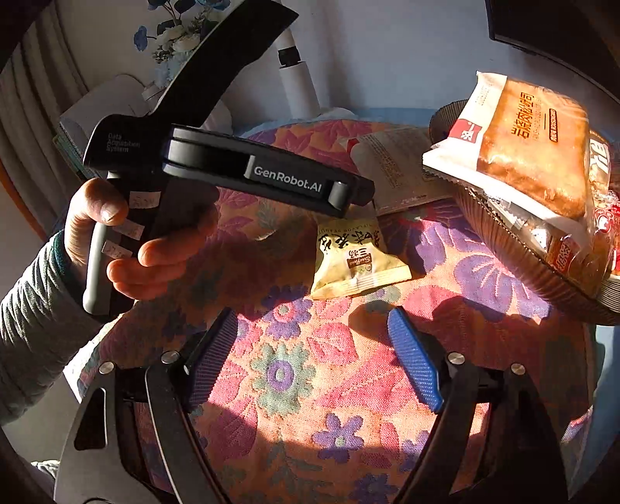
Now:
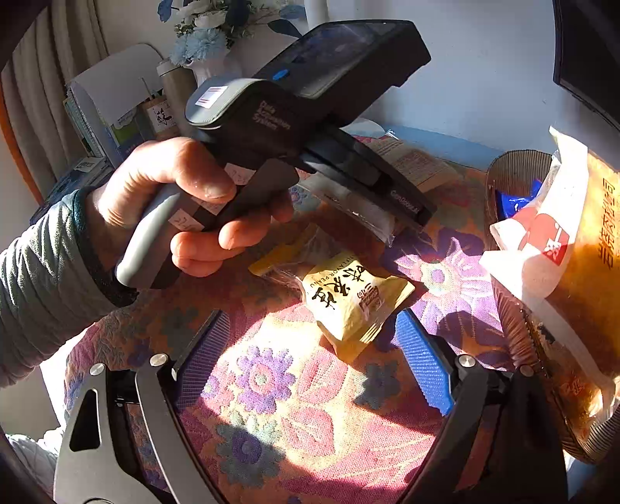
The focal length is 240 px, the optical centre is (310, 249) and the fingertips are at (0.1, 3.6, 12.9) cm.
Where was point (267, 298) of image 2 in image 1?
[279, 290]
